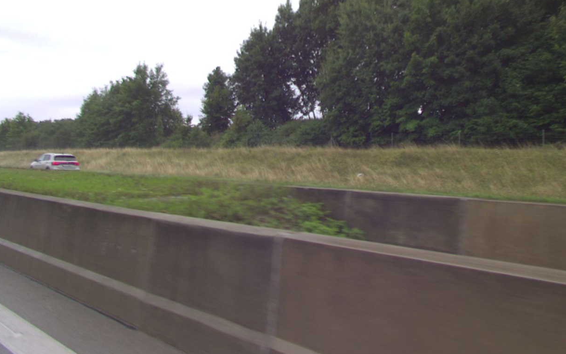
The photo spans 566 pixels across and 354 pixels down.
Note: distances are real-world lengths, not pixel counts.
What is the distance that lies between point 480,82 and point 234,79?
34.2 meters

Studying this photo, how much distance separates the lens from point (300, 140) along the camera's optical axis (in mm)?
50268

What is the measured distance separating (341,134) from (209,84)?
110 feet

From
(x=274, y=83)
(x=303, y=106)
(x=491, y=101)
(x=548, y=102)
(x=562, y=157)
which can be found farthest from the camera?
(x=303, y=106)

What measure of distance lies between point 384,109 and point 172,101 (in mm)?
43207

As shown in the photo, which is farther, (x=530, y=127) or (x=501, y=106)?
(x=501, y=106)

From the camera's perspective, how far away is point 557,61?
1345 inches

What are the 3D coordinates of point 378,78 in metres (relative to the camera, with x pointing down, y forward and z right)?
(-9.30, 44.39, 9.34)

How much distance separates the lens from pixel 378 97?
4385 cm

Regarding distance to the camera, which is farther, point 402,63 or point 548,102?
point 402,63

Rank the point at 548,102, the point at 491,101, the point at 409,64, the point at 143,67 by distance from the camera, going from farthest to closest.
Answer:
the point at 143,67 → the point at 409,64 → the point at 491,101 → the point at 548,102

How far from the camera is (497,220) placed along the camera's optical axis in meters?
4.82

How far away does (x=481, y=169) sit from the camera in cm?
2619

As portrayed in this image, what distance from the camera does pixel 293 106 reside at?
6291 centimetres

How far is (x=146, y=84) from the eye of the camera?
244 feet

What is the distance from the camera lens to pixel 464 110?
3712 centimetres

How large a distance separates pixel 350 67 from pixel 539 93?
1731 centimetres

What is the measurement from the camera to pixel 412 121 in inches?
1640

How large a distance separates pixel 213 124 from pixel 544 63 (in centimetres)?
4603

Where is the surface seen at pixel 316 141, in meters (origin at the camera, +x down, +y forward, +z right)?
(-3.63, 48.72, 3.56)

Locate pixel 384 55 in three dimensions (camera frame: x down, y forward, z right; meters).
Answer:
(-11.44, 43.99, 9.83)

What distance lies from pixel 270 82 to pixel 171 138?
17006mm

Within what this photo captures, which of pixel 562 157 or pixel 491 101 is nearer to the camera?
pixel 562 157
